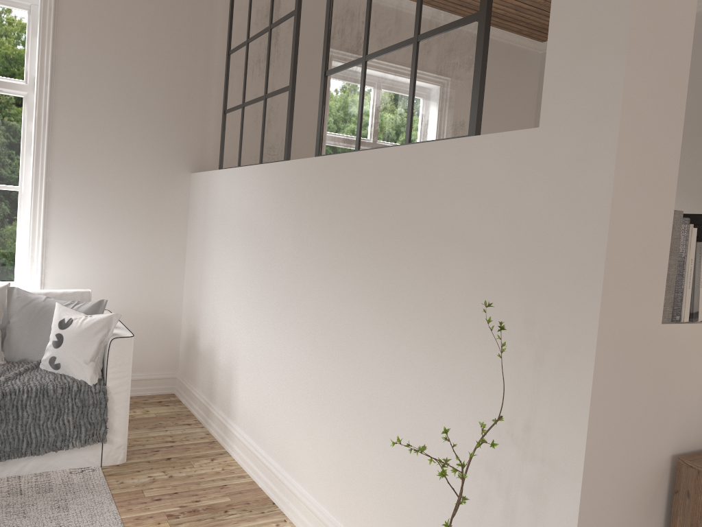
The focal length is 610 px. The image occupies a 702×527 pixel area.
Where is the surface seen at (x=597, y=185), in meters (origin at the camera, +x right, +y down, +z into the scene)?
(0.55, -0.17, 1.35)

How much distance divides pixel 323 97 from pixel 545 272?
1628 mm

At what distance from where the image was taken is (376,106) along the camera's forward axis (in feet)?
7.82

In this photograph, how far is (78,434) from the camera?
2850 millimetres

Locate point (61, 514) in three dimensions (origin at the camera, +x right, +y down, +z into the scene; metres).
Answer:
(-1.17, 1.01, 2.45)

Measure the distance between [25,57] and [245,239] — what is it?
1.96 meters

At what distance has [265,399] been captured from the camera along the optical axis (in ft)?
9.55

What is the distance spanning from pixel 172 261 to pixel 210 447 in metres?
1.42

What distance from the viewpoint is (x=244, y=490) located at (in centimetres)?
282

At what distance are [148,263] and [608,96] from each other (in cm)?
338

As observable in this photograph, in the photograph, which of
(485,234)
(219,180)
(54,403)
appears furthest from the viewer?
(219,180)

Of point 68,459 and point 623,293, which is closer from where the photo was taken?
point 623,293

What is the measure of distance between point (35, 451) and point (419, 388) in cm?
193

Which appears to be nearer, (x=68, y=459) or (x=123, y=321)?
(x=68, y=459)

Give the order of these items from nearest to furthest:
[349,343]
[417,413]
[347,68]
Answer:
[417,413], [349,343], [347,68]

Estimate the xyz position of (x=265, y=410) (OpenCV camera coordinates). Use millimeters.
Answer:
(-408, 699, 2905)

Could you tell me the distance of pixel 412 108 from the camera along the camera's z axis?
7.14 feet

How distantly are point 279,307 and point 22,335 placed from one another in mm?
1369

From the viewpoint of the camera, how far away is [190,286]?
4081mm

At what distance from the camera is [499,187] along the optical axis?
161 cm

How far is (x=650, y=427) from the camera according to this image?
1.47 m

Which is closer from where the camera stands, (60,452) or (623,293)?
(623,293)

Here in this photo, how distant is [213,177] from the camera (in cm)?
375
